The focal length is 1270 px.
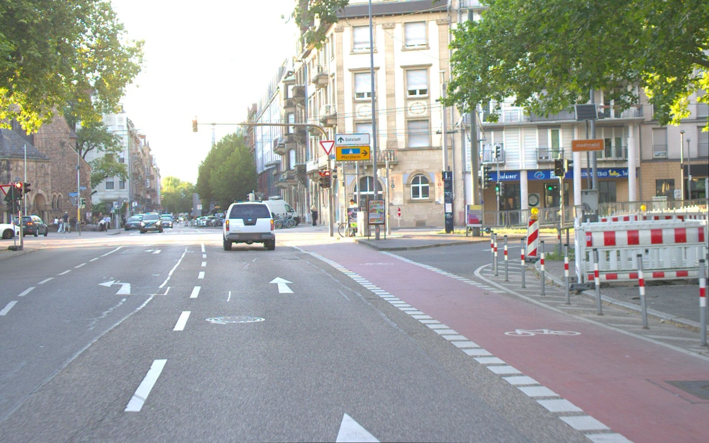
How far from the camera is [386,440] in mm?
8152

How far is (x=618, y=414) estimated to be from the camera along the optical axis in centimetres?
917

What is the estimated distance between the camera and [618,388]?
1038 cm

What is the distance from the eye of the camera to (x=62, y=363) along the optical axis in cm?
1191

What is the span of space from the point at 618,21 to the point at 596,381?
14174mm

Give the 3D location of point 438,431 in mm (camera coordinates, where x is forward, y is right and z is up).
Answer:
(8492, 580, -1430)

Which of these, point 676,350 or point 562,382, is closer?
point 562,382

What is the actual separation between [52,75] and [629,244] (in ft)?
121

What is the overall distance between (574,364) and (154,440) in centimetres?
507

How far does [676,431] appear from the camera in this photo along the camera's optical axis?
336 inches

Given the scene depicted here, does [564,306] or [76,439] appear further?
[564,306]

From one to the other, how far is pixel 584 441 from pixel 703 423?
1124 mm

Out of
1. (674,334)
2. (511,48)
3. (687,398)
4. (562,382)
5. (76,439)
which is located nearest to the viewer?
(76,439)

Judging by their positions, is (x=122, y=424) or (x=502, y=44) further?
(x=502, y=44)

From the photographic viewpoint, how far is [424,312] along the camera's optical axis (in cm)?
1775

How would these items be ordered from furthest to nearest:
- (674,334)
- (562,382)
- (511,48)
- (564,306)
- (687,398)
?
(511,48) > (564,306) > (674,334) > (562,382) > (687,398)

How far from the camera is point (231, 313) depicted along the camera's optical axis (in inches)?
685

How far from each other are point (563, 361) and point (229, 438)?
16.1 ft

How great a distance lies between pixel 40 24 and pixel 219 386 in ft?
123

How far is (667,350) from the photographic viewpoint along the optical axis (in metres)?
13.2

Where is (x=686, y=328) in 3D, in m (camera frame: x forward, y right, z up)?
(15.55, 4.11, -1.37)

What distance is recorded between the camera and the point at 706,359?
491 inches

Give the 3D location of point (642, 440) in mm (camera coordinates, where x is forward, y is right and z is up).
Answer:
(8283, 1900, -1454)
